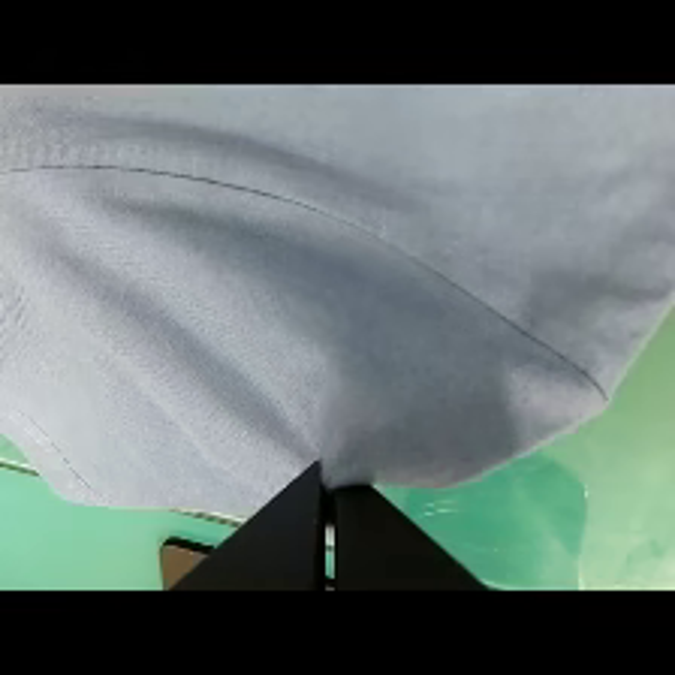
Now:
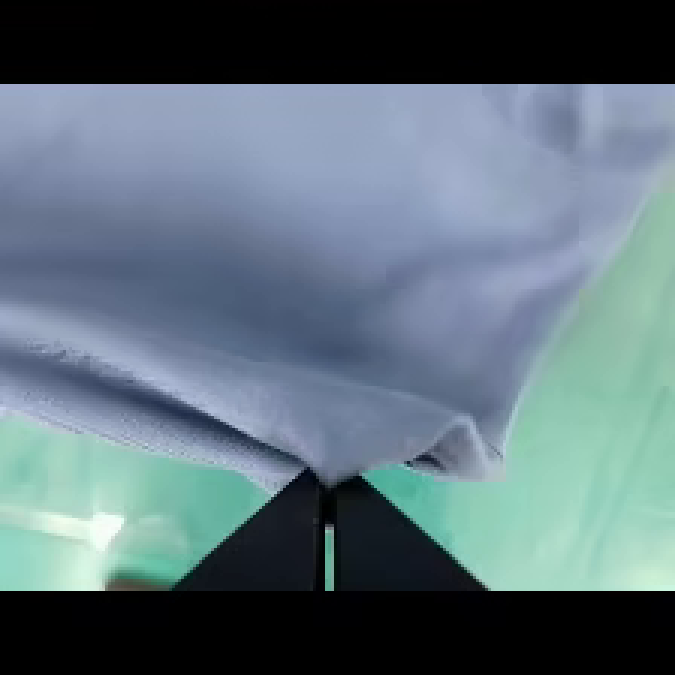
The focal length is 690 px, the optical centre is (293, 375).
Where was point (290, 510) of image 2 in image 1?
on the gripper
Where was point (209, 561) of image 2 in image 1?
on the gripper
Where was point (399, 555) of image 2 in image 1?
on the gripper
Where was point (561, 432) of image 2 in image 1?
out of view
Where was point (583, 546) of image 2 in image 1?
out of view
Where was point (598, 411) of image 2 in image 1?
out of view
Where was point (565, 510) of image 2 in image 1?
out of view
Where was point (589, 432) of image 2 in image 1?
out of view
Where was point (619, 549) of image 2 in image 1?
out of view
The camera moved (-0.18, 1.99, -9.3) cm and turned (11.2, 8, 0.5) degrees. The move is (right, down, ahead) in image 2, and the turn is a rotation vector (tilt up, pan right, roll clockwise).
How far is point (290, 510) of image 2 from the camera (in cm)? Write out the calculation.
Same point in image 1: it moves with the camera, so can't triangulate
Estimated depth ~ 13.5 cm
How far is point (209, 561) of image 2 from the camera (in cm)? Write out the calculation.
Same point in image 1: it moves with the camera, so can't triangulate
Estimated depth ~ 11.3 cm
